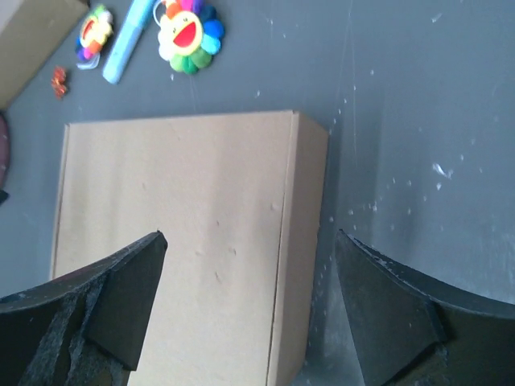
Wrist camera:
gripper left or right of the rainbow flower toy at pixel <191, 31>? right
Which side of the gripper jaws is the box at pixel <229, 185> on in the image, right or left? left
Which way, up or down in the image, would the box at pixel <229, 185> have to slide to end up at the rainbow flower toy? up
